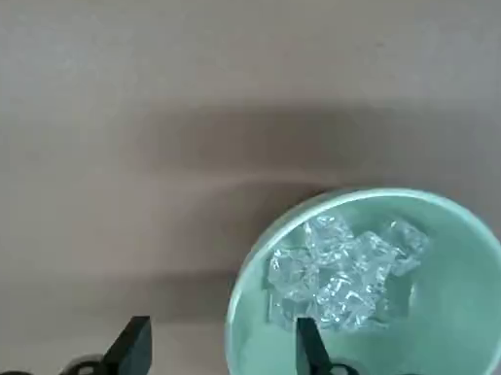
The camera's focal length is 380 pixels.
The arm's lateral step to align the jaws with the small green bowl at (457, 302) is 104 mm to the right.
Along the tool axis, the small green bowl at (457, 302) sits beyond the tool tip by 15 mm.
In the tool frame, the up-or-down offset from the tool line to the small green bowl at (457, 302) is 7 mm up.
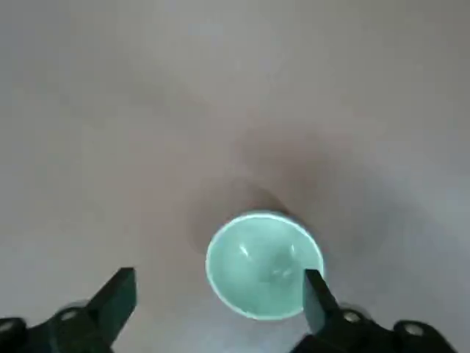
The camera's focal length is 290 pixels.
The arm's lateral step to align the jaws with the small green bowl at (264, 265) is 40 mm to the right.
Along the tool axis, the small green bowl at (264, 265) sits beyond the tool tip by 186 mm.
